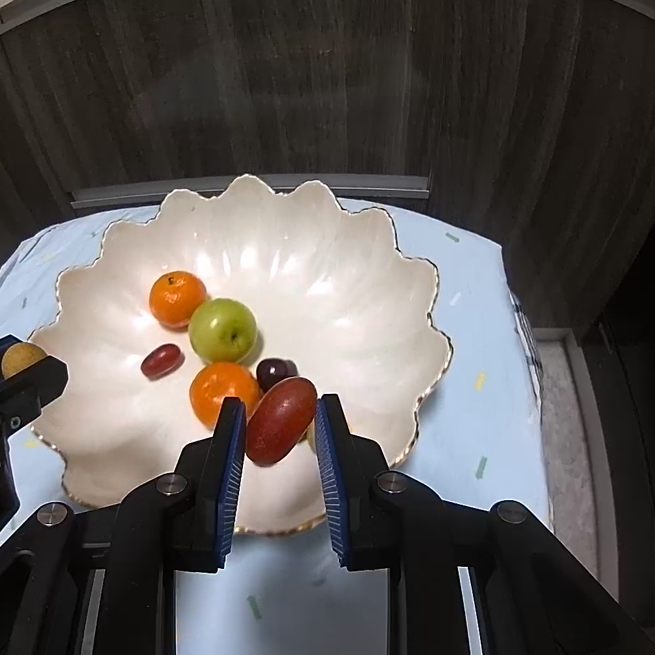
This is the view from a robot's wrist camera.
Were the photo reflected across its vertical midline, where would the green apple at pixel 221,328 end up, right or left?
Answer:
right
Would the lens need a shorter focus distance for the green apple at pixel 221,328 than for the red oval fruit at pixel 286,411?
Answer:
no
